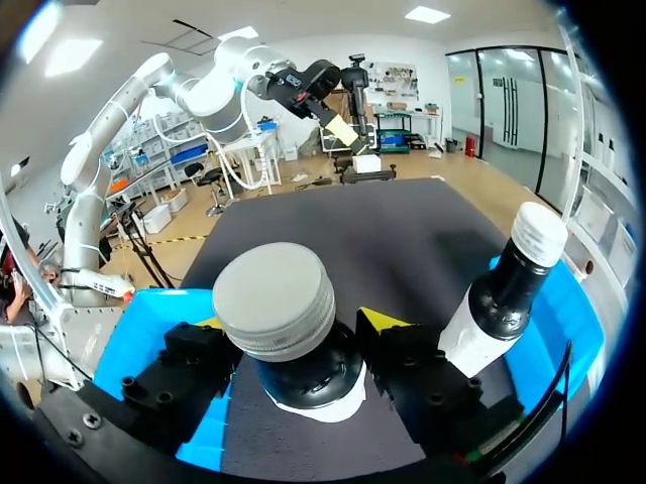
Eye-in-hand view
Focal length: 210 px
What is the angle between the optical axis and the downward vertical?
approx. 53 deg
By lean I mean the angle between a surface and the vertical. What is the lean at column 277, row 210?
approx. 90 deg
